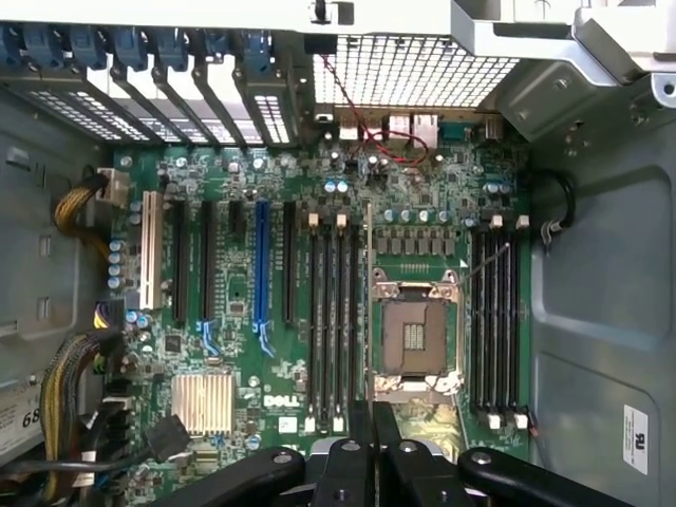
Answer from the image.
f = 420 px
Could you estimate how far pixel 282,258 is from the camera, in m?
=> 0.318 metres.
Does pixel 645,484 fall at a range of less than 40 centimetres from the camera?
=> Yep.
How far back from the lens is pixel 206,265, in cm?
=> 30.9 centimetres.
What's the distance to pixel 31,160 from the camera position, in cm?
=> 23.9 centimetres.
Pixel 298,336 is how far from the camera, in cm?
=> 31.7 centimetres.
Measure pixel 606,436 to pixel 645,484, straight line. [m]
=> 0.032 metres.
